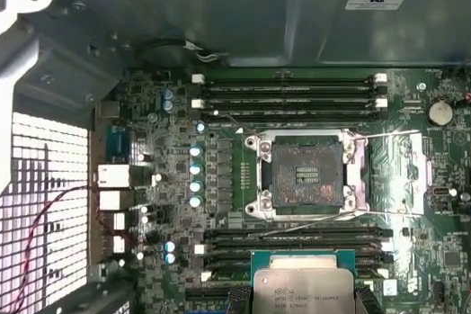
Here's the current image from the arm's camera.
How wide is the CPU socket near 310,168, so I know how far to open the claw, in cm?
8.6 centimeters, roughly.

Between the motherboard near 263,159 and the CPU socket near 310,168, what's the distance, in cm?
roughly 3.9 centimeters

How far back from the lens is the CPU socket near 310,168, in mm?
297 millimeters, roughly.

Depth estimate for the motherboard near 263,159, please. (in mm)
About 297 millimeters.

